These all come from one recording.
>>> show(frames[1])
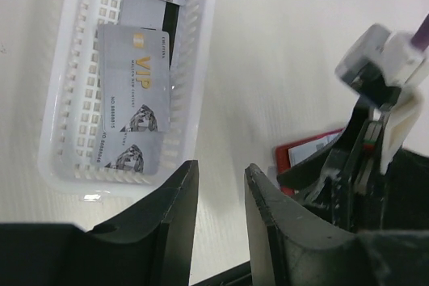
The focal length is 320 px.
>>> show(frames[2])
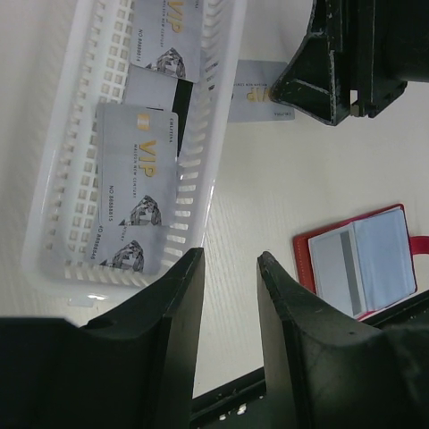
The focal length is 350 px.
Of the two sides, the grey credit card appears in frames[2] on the left.
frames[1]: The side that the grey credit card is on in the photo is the left.
